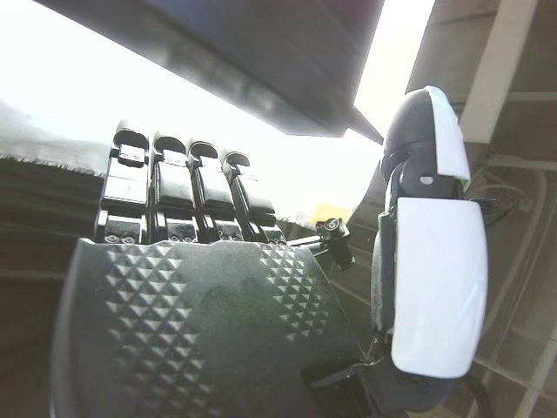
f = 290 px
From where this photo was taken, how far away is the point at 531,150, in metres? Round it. 1.88 metres.
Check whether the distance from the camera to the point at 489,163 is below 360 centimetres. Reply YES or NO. YES.
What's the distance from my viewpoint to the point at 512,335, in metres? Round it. 1.91 metres.
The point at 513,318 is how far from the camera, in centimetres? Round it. 191 centimetres.
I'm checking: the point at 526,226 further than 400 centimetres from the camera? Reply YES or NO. NO.
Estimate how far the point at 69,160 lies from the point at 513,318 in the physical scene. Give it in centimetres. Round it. 248 centimetres.
